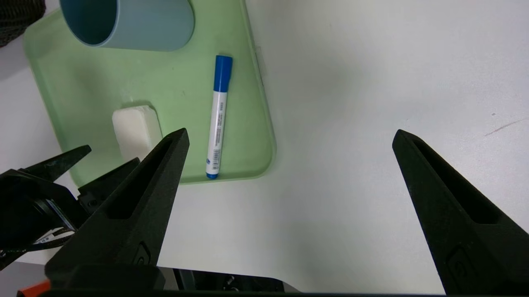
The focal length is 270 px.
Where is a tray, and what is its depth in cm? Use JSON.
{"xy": [94, 81], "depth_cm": 38.7}
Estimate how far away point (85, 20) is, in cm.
24.3
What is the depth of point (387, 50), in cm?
23.7
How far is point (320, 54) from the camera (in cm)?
26.0
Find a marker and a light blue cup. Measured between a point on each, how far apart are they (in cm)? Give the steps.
Marker: pixel (225, 61), depth ≈ 28.4 cm
Light blue cup: pixel (147, 25), depth ≈ 23.7 cm
Difference in the image plane ≈ 6.4 cm
Depth difference = 28.4 − 23.7 = 4.7 cm
Straight-line distance = √(difference in the image plane² + depth difference²) = √(6.4² + 4.7²) = 7.9 cm
